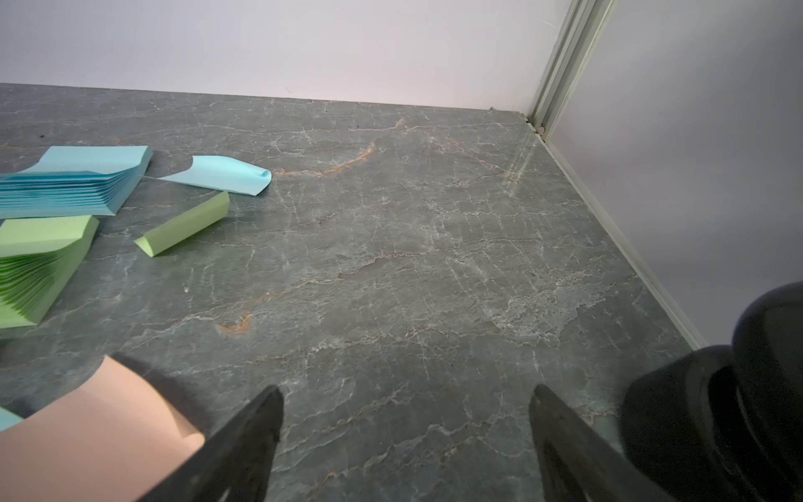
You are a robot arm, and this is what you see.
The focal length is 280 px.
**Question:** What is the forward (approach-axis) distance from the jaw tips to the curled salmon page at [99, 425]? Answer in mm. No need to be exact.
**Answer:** 22 millimeters

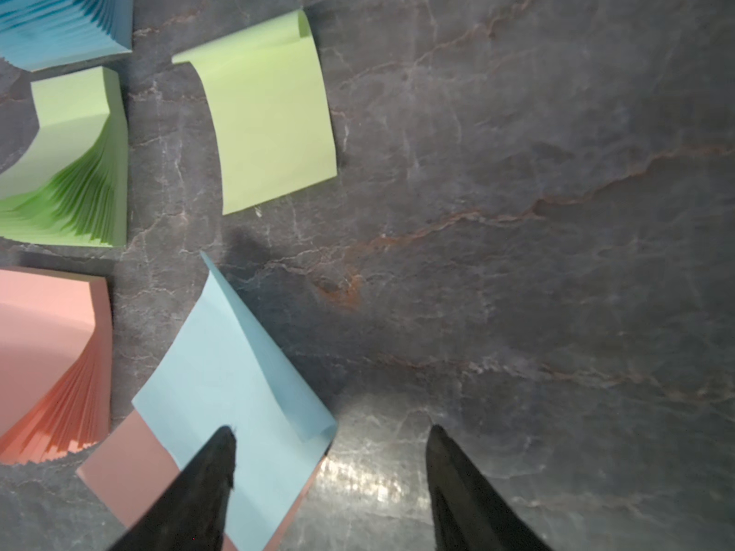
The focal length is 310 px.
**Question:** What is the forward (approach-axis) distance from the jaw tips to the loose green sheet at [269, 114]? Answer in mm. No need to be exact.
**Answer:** 73 millimeters

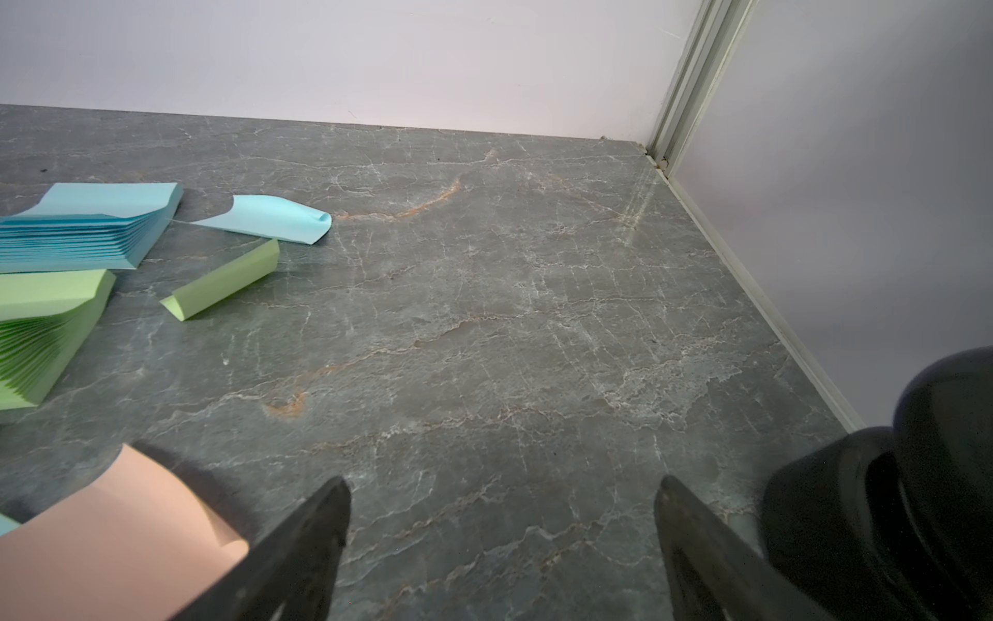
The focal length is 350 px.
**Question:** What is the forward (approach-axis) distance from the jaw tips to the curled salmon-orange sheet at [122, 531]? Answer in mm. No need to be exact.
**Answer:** 21 millimeters

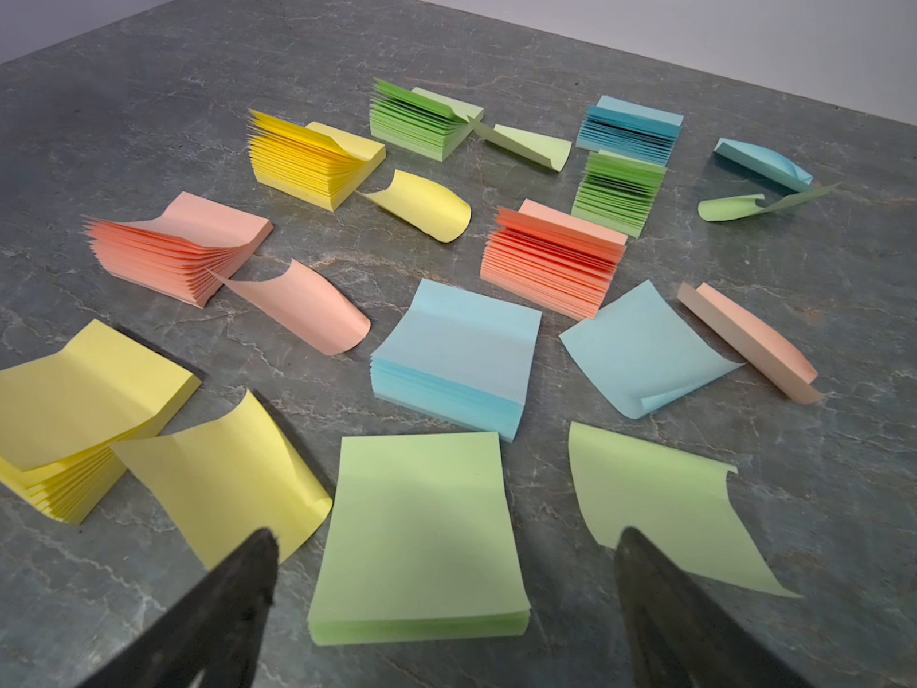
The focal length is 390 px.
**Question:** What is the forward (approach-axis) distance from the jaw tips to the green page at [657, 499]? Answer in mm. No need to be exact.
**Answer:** 66 millimeters

